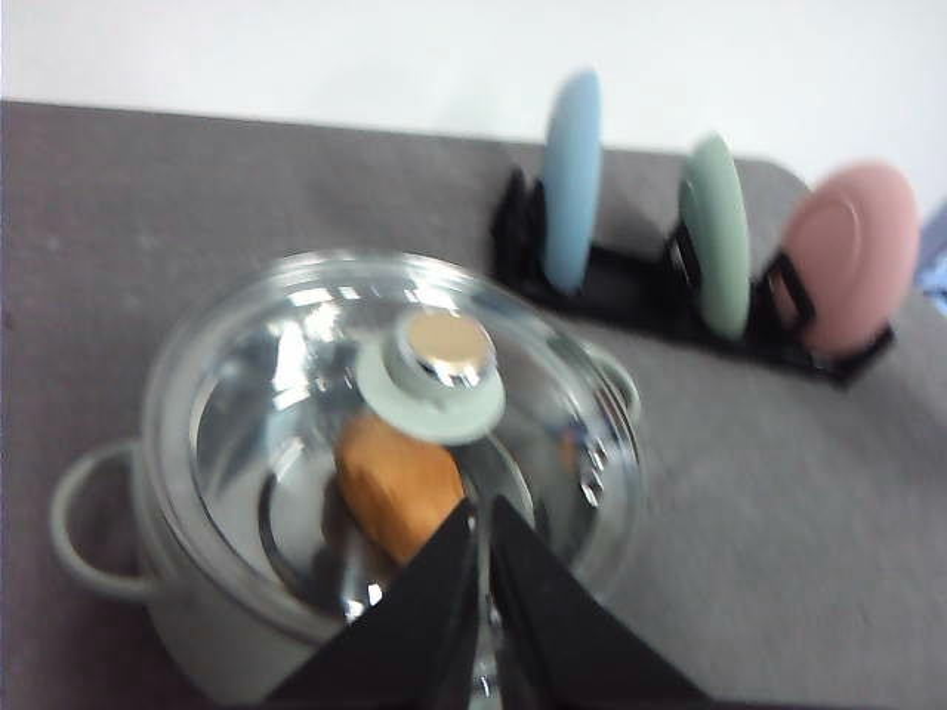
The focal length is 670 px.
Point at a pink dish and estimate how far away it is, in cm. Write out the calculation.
Location: (850, 237)
Edges: (837, 173), (872, 339)
Size in pixels = √((872 - 837)² + (339 - 173)²) = 170 px
Actual size ≈ 16.6 cm
Depth = focal length × actual size / size in pixels = 670 × 16.6 / 170 = 65.4 cm
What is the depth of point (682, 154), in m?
1.038
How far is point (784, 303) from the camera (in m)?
0.715
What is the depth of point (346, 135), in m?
0.772
